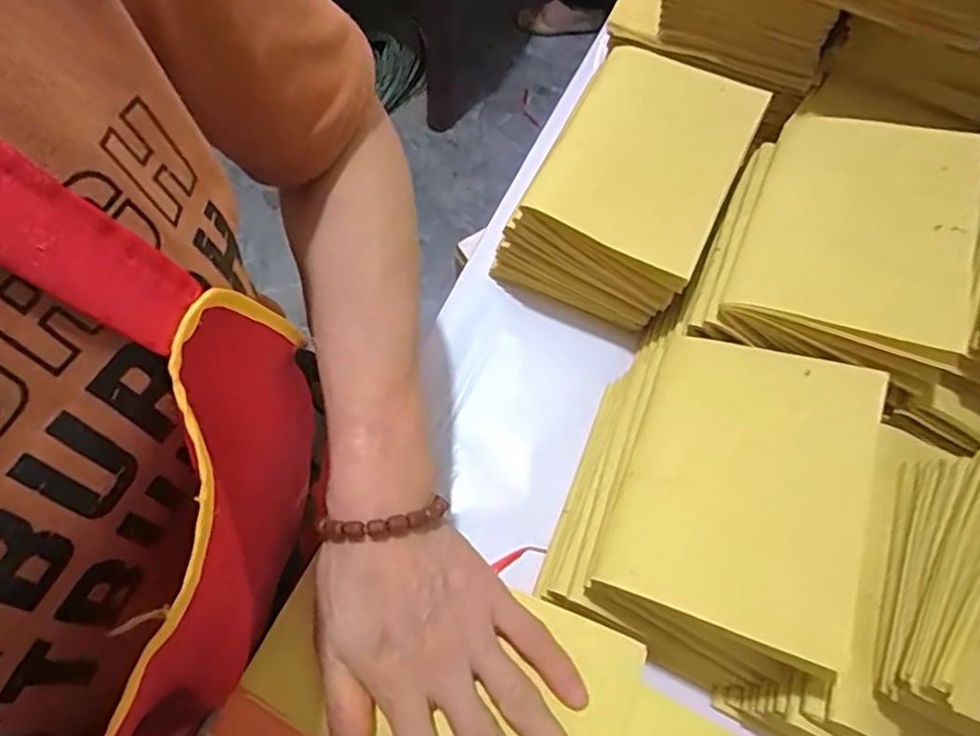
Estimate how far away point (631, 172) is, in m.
0.415
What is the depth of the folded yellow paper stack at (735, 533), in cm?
35.8
